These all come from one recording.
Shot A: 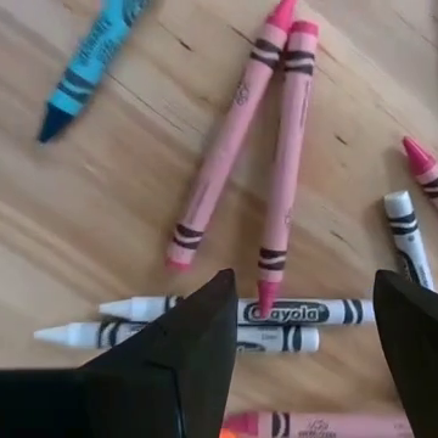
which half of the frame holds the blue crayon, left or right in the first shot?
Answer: Left
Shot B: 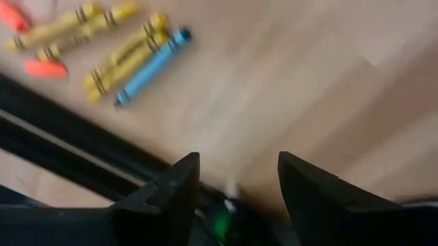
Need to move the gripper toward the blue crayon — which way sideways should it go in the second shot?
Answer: Left
